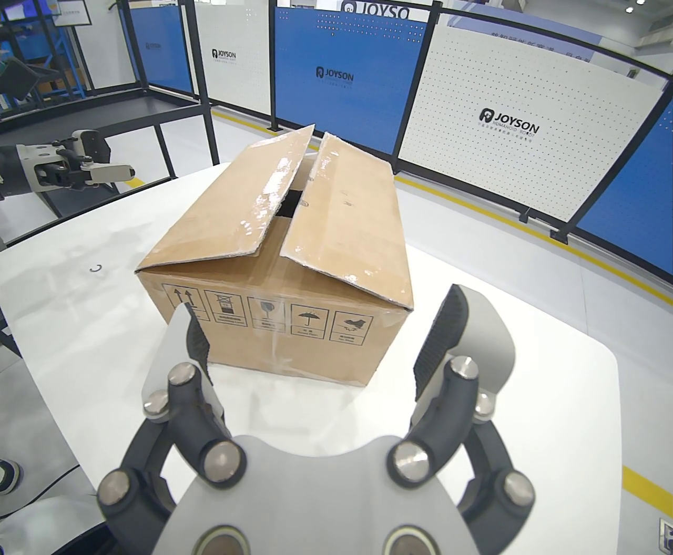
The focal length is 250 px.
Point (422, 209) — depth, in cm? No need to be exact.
Approximately 195 cm.
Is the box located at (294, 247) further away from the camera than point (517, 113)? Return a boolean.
False
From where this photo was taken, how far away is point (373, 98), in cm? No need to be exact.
Approximately 214 cm.
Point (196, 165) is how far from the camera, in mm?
Approximately 2027 mm.
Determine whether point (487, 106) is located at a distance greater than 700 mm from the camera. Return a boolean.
True
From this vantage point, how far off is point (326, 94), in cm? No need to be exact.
Approximately 236 cm.
